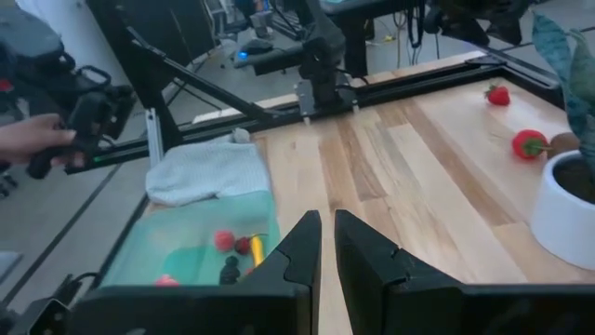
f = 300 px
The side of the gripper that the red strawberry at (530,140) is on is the right.
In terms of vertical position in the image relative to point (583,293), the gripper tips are further up.
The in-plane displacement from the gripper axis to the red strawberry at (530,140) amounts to 0.305m to the right and 0.052m down.
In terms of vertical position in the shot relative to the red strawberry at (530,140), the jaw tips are further down.
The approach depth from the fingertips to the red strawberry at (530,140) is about 0.299m.
